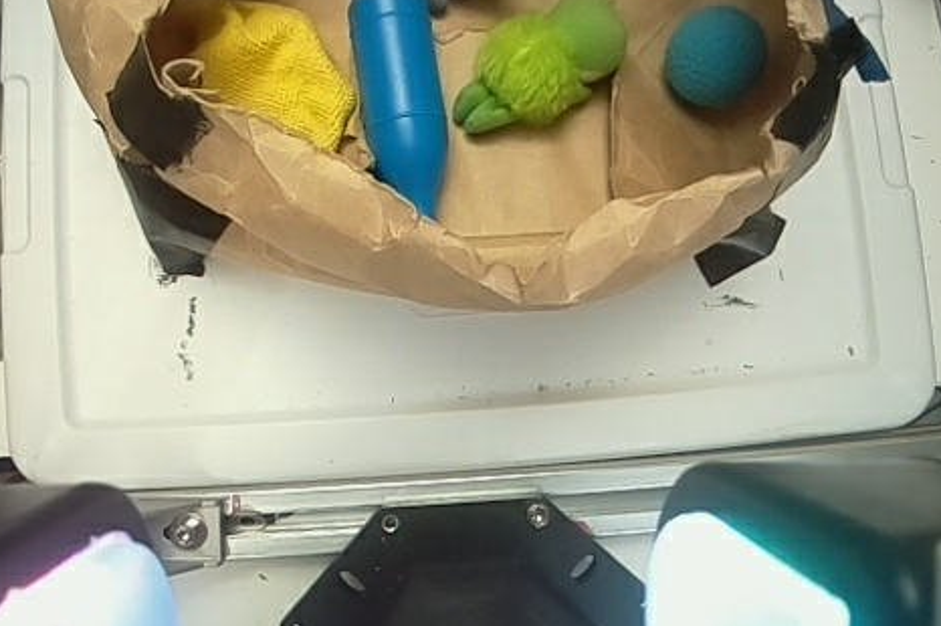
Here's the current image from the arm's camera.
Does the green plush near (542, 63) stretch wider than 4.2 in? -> No.
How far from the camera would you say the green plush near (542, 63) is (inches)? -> Around 10.2 in.
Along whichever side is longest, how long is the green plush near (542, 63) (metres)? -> 0.074 m, roughly.
